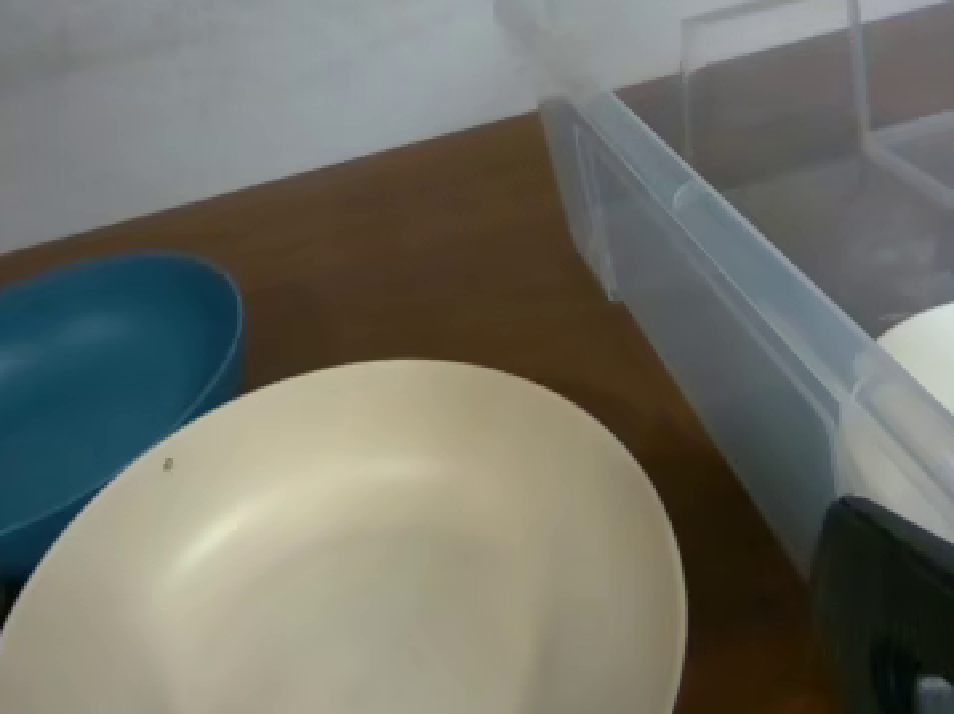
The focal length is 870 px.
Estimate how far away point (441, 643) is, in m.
0.279
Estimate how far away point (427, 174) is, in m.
0.582
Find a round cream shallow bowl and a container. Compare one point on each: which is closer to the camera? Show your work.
Round cream shallow bowl: at (382, 552), depth ≈ 31.5 cm
Container: at (920, 70), depth ≈ 46.3 cm
Compare the depths: 31.5 < 46.3
Closer: round cream shallow bowl
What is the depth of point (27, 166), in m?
0.600
